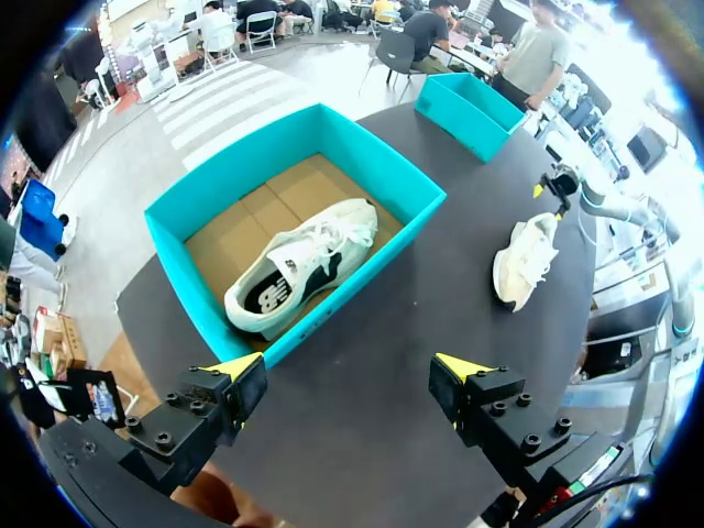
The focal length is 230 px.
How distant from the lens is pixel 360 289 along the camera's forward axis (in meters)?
0.399

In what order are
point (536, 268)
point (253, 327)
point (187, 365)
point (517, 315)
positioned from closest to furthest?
point (253, 327) → point (187, 365) → point (536, 268) → point (517, 315)

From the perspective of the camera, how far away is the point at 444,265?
1.440ft

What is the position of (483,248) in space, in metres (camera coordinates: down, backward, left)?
(-0.049, -0.468, -0.305)

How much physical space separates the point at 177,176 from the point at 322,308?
1.843 meters

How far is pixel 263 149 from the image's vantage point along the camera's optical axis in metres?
0.365

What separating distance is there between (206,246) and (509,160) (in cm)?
94.5

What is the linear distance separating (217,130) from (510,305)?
2249 millimetres

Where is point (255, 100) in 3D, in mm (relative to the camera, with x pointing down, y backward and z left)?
(-1643, -1687, 916)

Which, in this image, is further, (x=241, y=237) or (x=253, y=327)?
(x=241, y=237)

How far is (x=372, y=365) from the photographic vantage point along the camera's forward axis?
1.187ft

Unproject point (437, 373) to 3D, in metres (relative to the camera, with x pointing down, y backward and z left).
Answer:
(0.048, -0.094, -0.040)

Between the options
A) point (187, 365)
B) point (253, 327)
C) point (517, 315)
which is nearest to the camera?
point (253, 327)

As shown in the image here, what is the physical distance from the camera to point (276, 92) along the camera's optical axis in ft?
5.771

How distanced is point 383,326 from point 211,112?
246.8 centimetres

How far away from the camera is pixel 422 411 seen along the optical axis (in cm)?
34.3

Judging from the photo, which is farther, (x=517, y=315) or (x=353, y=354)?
(x=517, y=315)

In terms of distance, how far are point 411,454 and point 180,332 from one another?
1.553 feet

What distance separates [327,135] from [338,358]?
1.386ft

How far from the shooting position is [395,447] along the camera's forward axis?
31.7 centimetres

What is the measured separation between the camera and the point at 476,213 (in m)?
0.499

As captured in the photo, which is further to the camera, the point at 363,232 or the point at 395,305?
the point at 395,305

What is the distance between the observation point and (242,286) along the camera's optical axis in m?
0.281
